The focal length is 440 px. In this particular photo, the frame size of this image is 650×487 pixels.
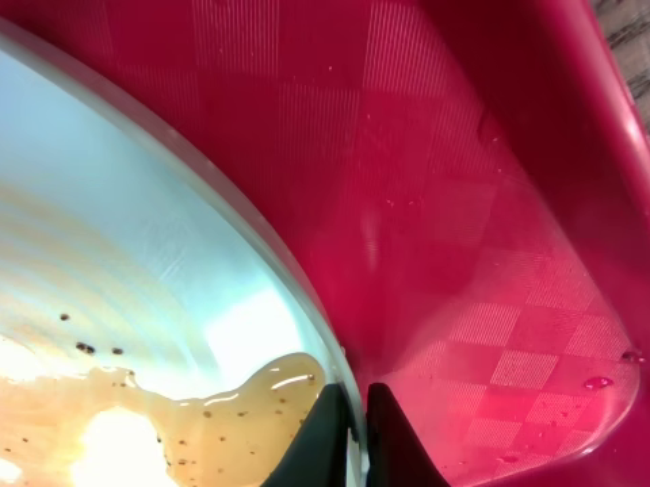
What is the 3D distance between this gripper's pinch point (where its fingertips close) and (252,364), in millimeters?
24

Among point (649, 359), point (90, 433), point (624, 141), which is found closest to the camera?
point (624, 141)

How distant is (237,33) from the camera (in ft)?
0.215

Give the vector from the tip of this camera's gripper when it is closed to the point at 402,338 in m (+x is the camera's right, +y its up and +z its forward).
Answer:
(0.010, 0.014, 0.000)

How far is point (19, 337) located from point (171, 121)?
0.067 m

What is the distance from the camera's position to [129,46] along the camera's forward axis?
0.223ft

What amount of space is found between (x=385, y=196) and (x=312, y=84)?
23mm

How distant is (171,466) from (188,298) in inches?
2.35

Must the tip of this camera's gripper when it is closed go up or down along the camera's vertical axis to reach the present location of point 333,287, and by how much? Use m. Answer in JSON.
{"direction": "up", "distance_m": 0.026}

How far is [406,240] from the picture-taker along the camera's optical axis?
0.081m

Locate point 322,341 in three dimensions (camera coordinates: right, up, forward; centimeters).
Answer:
(0.0, -2.0, 9.2)

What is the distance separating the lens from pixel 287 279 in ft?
0.275

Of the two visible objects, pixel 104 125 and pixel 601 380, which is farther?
pixel 601 380

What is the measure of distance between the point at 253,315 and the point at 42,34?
59mm

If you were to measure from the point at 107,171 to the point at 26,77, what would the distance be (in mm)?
17

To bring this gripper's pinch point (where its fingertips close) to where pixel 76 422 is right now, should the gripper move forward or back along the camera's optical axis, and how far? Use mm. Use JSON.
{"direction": "forward", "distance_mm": 23}

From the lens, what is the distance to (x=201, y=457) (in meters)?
0.119

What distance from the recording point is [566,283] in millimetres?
83

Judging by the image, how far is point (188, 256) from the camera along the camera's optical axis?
8.5cm

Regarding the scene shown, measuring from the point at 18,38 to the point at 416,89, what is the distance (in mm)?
60

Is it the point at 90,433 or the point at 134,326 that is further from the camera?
the point at 90,433

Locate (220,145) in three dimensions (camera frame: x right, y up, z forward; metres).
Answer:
(-0.017, 0.017, 0.075)

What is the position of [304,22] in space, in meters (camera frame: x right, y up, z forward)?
(-0.003, 0.032, 0.064)

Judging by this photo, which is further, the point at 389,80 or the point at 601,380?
the point at 601,380

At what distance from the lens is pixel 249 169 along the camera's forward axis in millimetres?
77

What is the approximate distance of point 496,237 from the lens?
0.079 metres

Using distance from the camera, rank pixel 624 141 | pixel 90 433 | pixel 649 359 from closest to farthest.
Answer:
1. pixel 624 141
2. pixel 649 359
3. pixel 90 433
